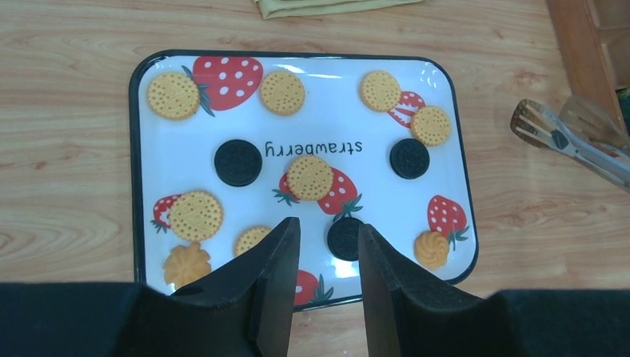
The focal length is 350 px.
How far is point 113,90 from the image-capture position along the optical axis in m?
0.343

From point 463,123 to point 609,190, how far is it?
0.245 m

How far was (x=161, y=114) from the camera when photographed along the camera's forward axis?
13.41 inches

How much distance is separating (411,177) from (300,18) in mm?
223

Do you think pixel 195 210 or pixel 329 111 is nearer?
pixel 195 210

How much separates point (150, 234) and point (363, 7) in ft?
1.129

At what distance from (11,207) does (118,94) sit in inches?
5.34

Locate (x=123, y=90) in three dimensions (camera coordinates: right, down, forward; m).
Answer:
(-0.188, -0.087, 0.345)

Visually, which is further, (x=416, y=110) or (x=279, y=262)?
(x=416, y=110)

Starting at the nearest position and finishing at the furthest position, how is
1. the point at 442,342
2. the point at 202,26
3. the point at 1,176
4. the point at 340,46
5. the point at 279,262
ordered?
the point at 442,342, the point at 279,262, the point at 1,176, the point at 202,26, the point at 340,46

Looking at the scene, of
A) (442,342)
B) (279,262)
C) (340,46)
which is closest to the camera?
(442,342)

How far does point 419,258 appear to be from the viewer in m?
0.374

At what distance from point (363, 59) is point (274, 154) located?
0.154m

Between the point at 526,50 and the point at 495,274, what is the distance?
31.3 cm

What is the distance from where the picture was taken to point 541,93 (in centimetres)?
46.4

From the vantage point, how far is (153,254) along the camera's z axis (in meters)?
0.323

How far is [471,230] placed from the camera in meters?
0.388

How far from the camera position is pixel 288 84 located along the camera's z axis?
0.374 meters

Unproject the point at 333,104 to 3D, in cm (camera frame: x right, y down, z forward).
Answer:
(2.1, -8.3, 38.8)

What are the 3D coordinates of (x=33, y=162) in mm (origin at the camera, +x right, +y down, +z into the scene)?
(-254, -15, 318)

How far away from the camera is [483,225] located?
0.409 metres

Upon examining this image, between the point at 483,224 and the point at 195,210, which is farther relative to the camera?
the point at 483,224

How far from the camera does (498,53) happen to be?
1.505 ft
